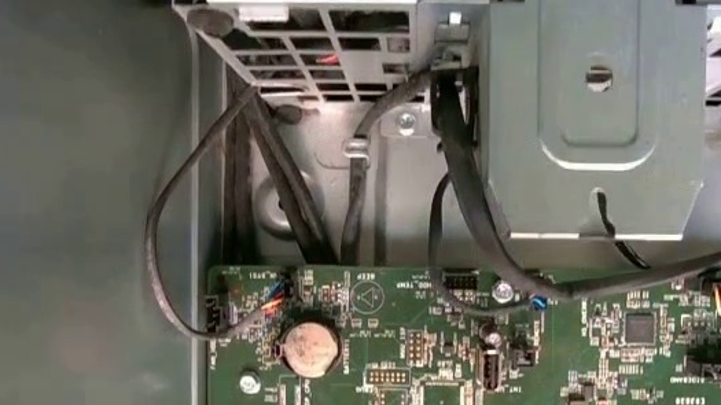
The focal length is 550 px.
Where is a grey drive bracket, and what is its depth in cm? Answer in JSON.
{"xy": [593, 63], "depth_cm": 12.0}
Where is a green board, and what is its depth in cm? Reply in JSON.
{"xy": [609, 393], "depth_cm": 20.4}
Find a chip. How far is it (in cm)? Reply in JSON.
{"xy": [639, 321], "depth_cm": 20.3}
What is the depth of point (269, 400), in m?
0.20
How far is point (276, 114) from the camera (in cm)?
21.5
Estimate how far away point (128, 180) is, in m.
0.15
